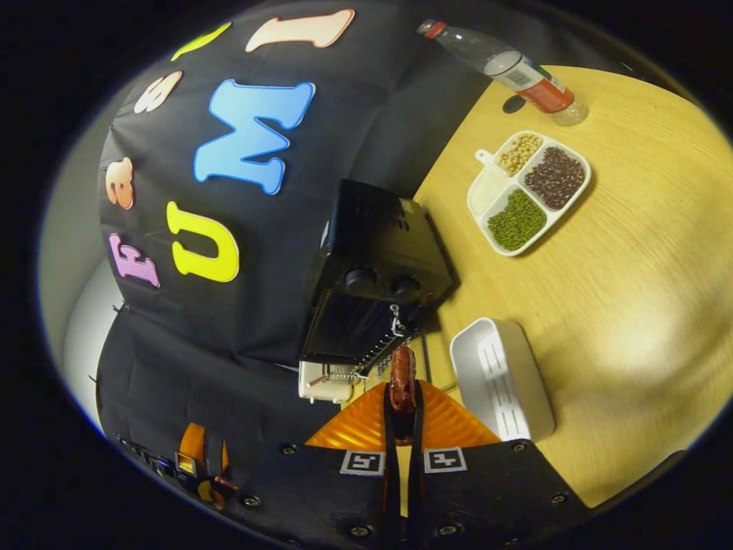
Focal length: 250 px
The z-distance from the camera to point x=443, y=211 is 40.8 centimeters.
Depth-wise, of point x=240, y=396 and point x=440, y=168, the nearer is point x=440, y=168.
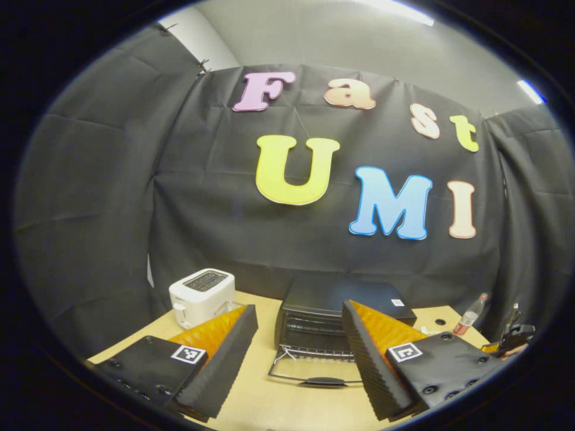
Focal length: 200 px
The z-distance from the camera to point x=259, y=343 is 43.5 centimeters.
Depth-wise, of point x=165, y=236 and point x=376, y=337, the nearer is point x=376, y=337.
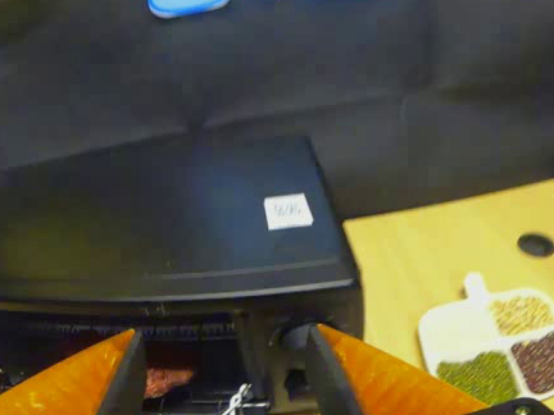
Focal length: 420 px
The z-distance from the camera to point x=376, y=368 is 11.6 centimeters.
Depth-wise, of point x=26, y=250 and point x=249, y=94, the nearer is point x=26, y=250.
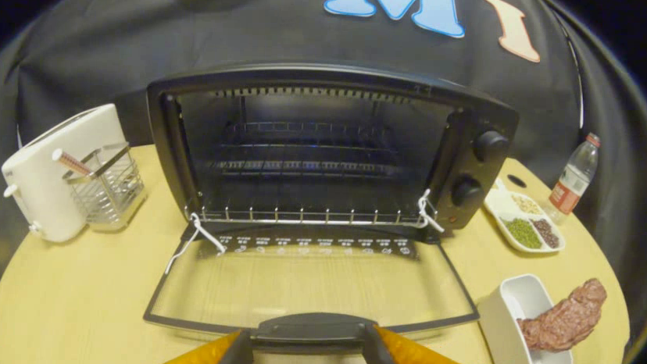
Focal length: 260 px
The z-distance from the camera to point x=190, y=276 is 20.3 centimeters.
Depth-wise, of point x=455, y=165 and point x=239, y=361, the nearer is point x=239, y=361.
